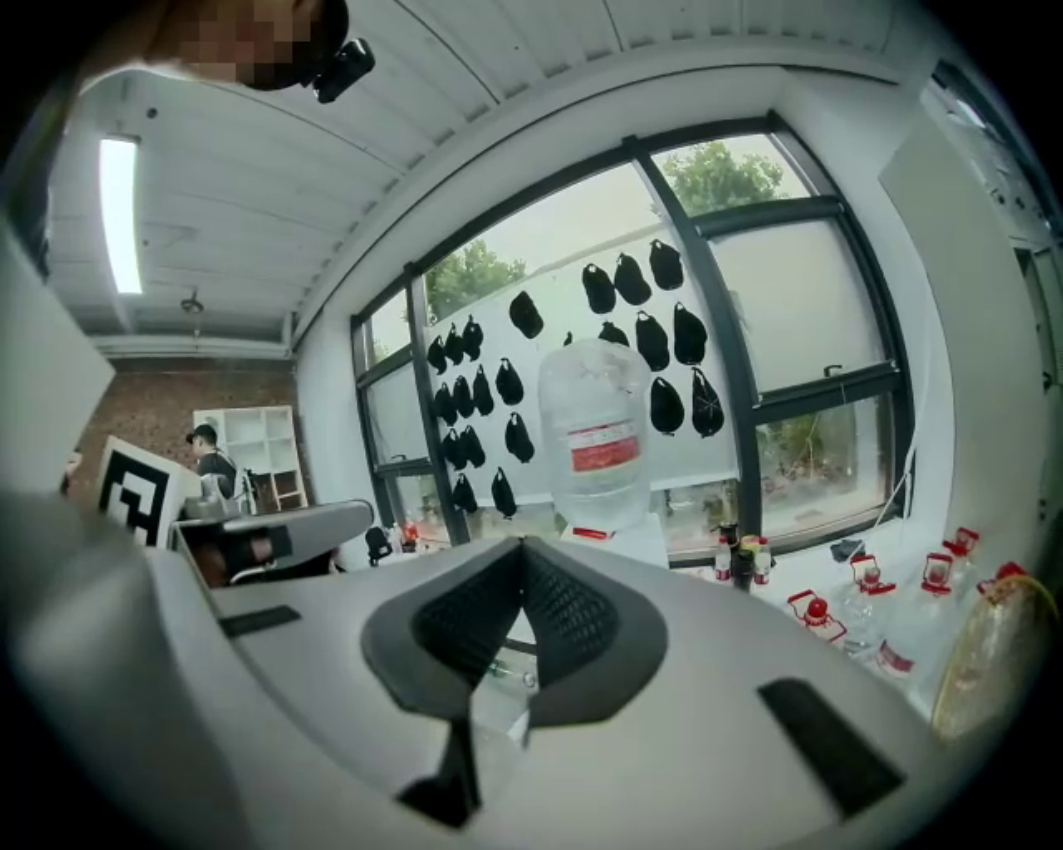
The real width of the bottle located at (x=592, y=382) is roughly 259 millimeters.
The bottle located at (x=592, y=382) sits 554 millimeters from the camera.
